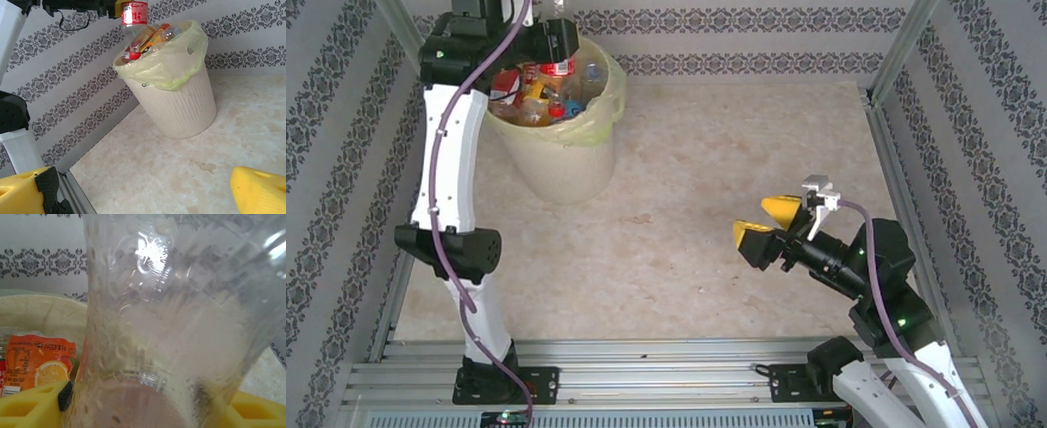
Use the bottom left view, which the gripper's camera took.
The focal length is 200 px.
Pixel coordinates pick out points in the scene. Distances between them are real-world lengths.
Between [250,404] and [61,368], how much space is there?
0.497 feet

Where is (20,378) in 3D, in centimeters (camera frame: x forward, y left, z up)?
(16.4, 10.5, -4.9)

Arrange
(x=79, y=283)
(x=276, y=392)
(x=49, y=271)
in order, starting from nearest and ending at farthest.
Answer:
(x=49, y=271) → (x=79, y=283) → (x=276, y=392)

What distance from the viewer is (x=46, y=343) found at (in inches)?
7.08

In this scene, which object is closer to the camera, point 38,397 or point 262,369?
point 38,397

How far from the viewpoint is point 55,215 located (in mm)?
305

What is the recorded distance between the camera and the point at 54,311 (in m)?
0.26

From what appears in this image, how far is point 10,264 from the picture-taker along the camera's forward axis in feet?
1.14

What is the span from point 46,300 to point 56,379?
111mm

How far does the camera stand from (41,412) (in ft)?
0.20

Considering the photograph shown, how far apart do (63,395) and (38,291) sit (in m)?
0.42

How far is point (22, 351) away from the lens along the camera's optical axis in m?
0.17

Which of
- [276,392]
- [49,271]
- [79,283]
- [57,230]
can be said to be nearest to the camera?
[57,230]

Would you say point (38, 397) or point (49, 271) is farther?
point (49, 271)

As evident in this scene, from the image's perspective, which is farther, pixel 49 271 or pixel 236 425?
pixel 49 271

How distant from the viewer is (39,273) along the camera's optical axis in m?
0.39

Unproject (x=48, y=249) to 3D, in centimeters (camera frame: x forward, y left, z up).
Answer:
(35.1, 17.3, 13.1)

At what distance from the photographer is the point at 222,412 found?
68 millimetres

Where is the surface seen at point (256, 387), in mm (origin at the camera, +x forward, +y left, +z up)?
(643, -355, -209)

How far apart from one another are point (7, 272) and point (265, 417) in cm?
43.5

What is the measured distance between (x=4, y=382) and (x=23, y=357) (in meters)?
0.03

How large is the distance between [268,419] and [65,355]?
0.16 m

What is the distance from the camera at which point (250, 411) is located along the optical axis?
0.07 metres
